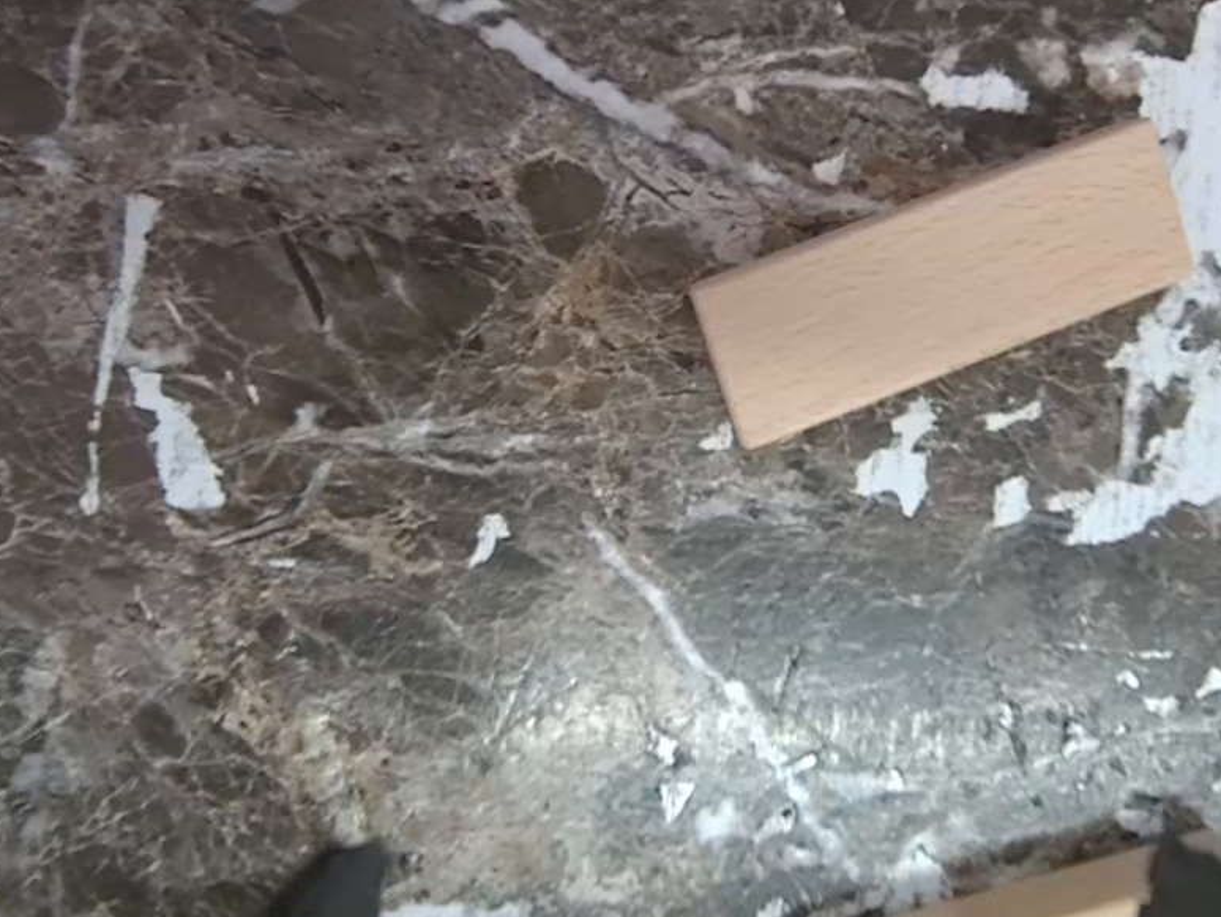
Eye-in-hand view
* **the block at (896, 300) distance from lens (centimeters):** 19.1
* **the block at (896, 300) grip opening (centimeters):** 2.9
